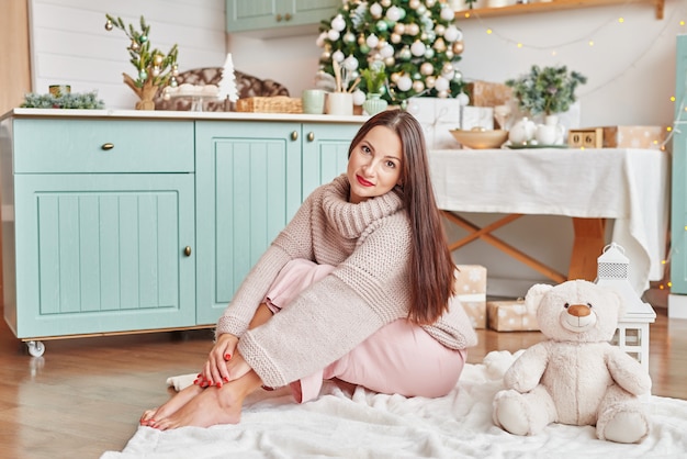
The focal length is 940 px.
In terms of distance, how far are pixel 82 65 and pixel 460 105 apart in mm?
1872

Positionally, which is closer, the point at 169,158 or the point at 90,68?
the point at 169,158

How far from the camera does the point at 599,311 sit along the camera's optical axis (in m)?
2.12

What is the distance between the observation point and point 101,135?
120 inches

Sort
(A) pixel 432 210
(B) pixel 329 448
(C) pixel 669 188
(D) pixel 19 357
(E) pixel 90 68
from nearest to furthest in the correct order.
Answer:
(B) pixel 329 448 < (A) pixel 432 210 < (D) pixel 19 357 < (C) pixel 669 188 < (E) pixel 90 68

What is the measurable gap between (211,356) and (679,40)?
2.49m

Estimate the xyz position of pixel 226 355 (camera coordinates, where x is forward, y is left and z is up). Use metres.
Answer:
(2.13, 0.27, -0.29)

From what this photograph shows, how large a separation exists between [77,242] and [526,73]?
2280 mm

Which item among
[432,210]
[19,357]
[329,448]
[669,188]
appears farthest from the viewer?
[669,188]

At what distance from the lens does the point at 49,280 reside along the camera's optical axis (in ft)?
9.86

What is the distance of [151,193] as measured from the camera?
3.13 m

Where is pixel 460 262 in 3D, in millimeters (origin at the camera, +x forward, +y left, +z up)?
(4699, -585, -168)

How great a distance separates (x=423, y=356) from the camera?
2.32 m

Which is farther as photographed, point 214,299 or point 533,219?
point 533,219

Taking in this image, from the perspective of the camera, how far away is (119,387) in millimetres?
2598

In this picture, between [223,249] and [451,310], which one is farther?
[223,249]

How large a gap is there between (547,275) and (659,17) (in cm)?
121

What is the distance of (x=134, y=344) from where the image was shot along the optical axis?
3234 millimetres

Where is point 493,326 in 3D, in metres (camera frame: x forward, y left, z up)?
(3.55, -0.57, -0.37)

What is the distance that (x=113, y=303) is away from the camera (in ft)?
10.2

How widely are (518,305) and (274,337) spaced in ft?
5.32

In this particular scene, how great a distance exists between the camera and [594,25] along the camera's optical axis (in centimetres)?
421

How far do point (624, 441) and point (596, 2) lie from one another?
8.63 ft
